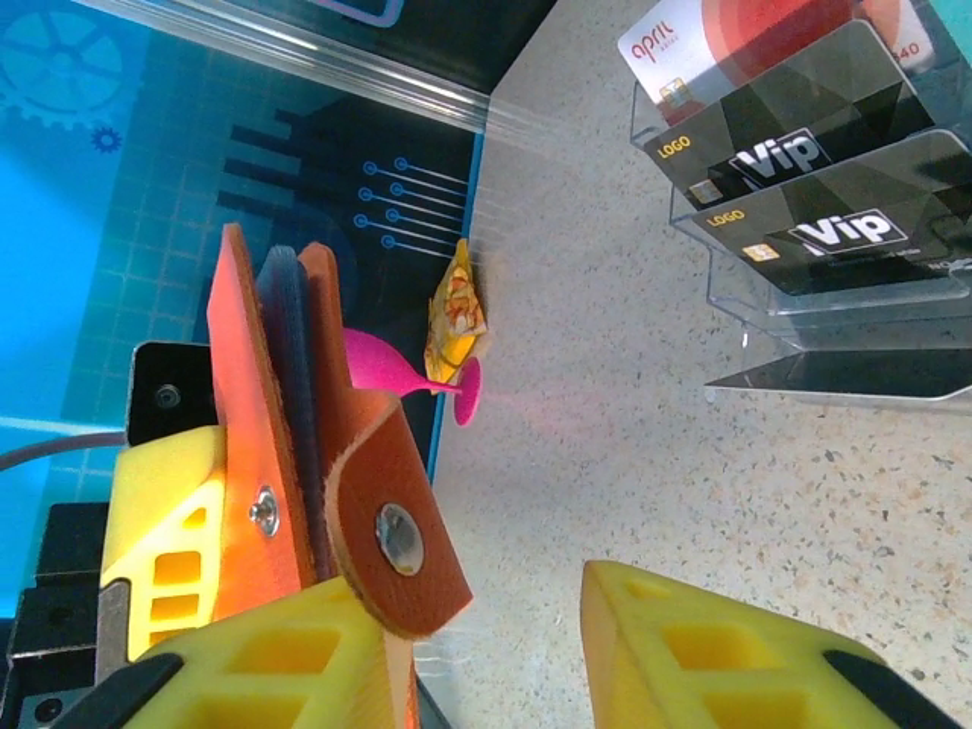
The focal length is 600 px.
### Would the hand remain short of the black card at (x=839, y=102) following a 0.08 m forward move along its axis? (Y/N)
Y

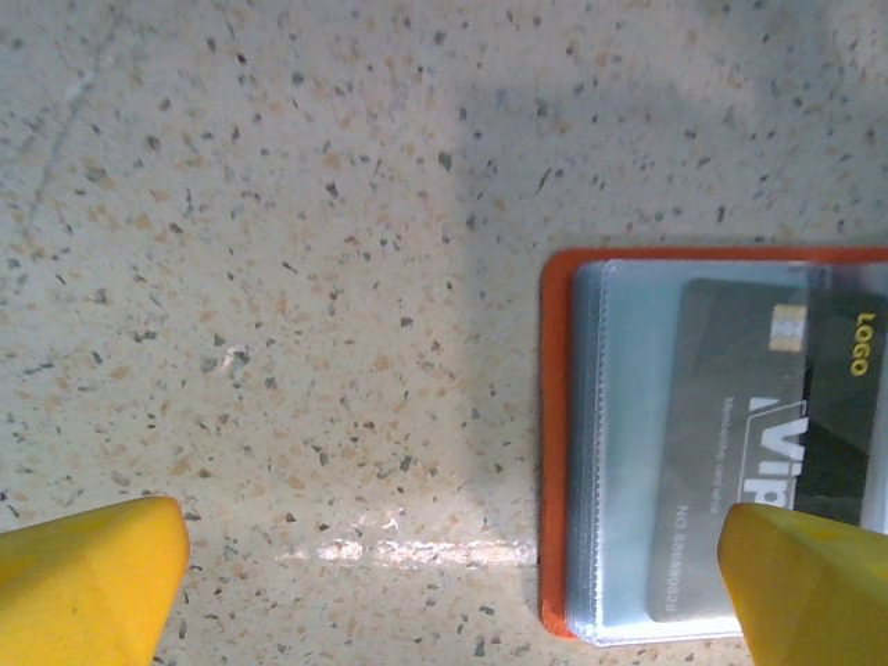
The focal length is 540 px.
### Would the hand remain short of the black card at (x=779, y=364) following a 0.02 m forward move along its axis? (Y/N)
Y

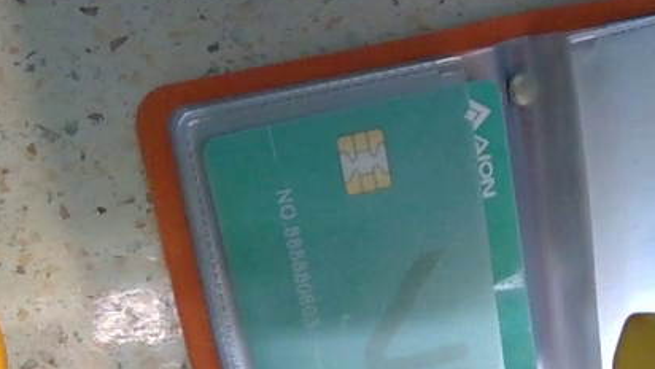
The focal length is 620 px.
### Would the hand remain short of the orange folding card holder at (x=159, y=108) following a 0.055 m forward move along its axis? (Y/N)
N

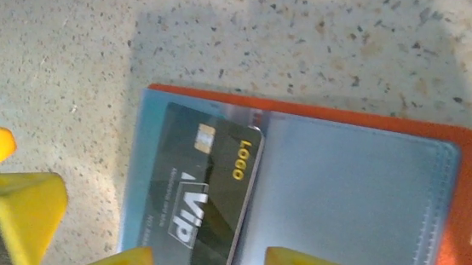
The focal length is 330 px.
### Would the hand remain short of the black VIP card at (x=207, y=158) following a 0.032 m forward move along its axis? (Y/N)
Y

